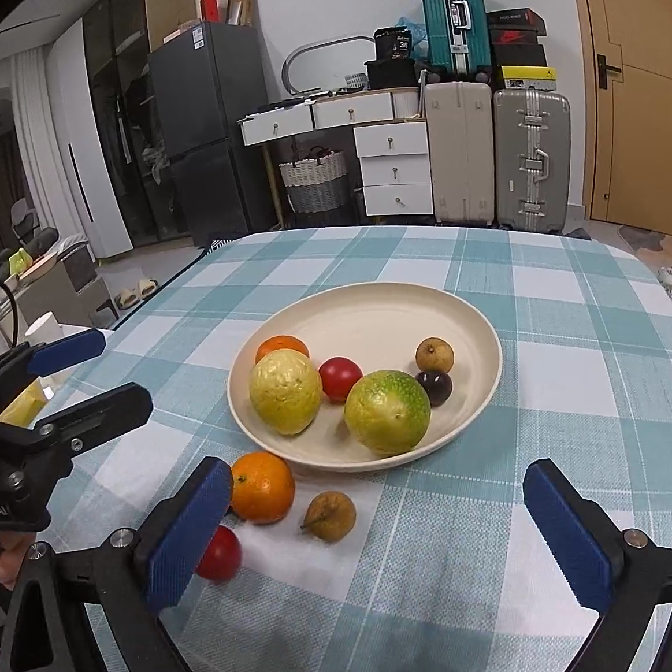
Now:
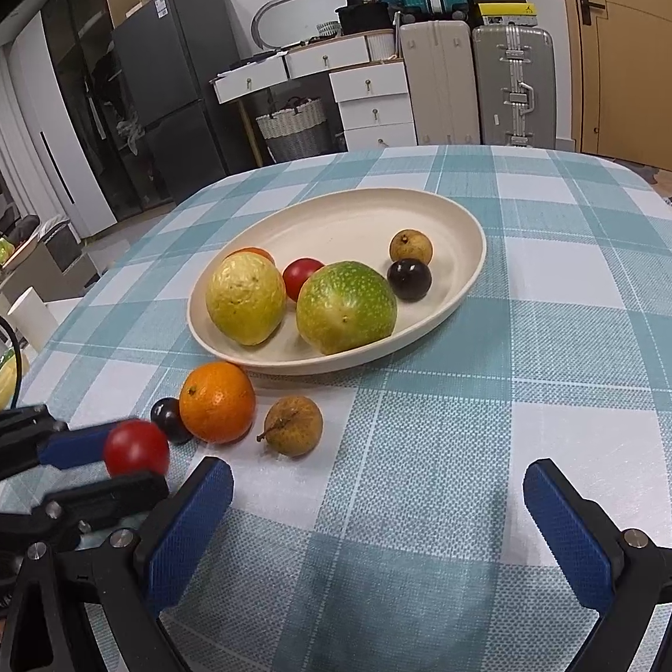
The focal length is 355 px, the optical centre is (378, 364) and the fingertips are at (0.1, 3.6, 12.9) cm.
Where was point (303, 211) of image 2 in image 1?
[333, 297]
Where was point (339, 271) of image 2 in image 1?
[382, 384]
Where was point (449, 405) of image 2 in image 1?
[461, 504]
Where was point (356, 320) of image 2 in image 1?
[393, 436]
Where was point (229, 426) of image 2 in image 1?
[273, 511]
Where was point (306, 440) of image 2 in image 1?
[342, 530]
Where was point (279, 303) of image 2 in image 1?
[317, 402]
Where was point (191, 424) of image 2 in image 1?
[239, 508]
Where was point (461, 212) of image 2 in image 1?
[481, 319]
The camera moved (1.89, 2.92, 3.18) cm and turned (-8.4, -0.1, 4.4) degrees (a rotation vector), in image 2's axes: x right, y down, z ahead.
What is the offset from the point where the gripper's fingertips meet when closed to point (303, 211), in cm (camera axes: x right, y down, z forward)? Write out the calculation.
In image 1: (333, 297)
Lens distortion: too large to triangulate
Depth by eye ≈ 30.1 cm
Right of the camera ≈ -7.0 cm
Down from the camera ≈ -14.2 cm
From the fingertips = (right, down, depth) - fingertips = (-7.0, -14.2, 30.1) - (0.1, 3.6, 12.9) = (-7.1, -17.8, 17.2) cm
Between the fingers? no
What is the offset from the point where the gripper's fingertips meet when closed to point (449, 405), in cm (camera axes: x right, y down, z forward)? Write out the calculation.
In image 1: (461, 504)
Lens distortion: too large to triangulate
Depth by eye ≈ 16.8 cm
Right of the camera = (x - centre x) * depth / focal length = (449 - 378) * 16.8 / 355 = 3.4 cm
Down from the camera = (y - centre y) * depth / focal length = (405 - 364) * 16.8 / 355 = 1.9 cm
From the fingertips = (right, down, depth) - fingertips = (3.4, 1.9, 16.8) - (0.1, 3.6, 12.9) = (3.3, -1.7, 3.9) cm
Between the fingers? no
